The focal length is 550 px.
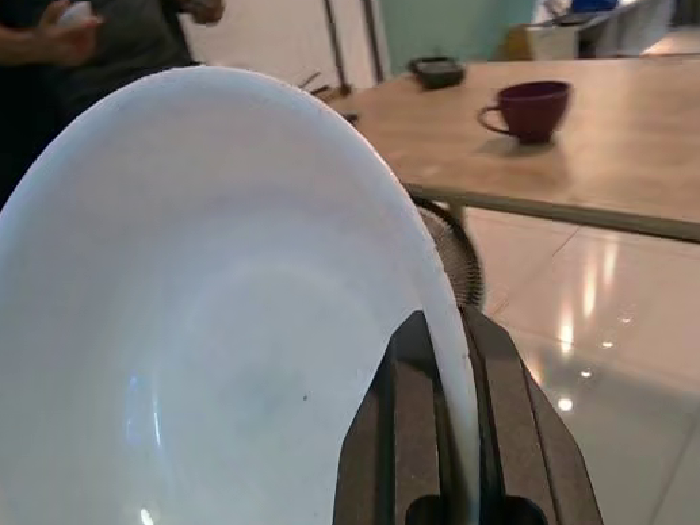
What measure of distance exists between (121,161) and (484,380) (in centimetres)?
9.9

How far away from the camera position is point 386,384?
76 mm

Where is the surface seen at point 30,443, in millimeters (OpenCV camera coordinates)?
(-81, 46, 144)

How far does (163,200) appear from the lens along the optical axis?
0.14 meters

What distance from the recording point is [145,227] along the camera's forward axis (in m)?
0.14

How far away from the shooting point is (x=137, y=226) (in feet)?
0.47

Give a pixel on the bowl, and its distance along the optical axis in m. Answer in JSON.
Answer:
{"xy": [188, 384], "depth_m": 0.146}

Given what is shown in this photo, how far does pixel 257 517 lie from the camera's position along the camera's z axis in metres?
0.13

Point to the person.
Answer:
(69,60)

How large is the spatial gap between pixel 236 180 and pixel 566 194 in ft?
1.88

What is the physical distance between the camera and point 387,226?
0.08m

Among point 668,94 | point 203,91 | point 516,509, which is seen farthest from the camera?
point 668,94

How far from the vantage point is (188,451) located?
0.470ft

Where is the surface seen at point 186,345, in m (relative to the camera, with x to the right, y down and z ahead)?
(-0.043, 0.022, 0.147)

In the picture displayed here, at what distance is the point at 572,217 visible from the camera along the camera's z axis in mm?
606

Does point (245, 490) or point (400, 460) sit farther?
point (245, 490)

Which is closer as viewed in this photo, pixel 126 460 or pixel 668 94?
pixel 126 460

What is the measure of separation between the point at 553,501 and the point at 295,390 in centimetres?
7.5

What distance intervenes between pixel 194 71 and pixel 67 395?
0.09m
